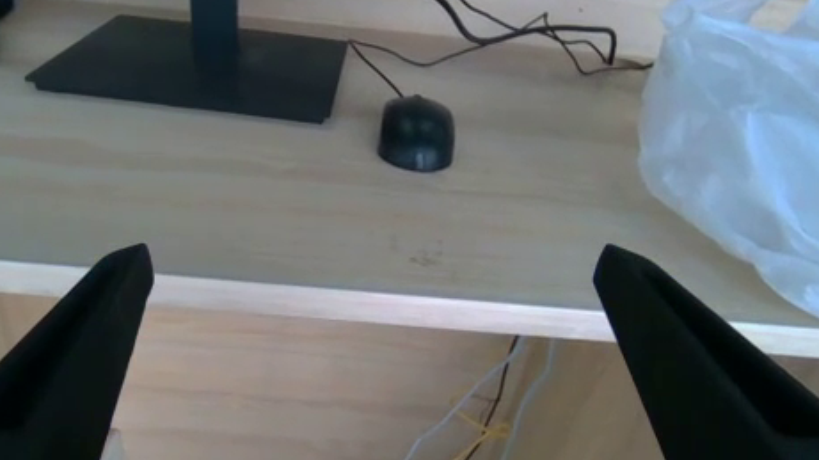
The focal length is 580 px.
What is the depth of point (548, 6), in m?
0.681
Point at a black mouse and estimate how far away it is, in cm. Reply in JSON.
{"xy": [416, 134], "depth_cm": 39.1}
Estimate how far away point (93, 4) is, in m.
0.640
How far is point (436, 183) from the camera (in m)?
0.380
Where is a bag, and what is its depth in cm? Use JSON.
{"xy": [771, 121], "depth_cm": 29.5}
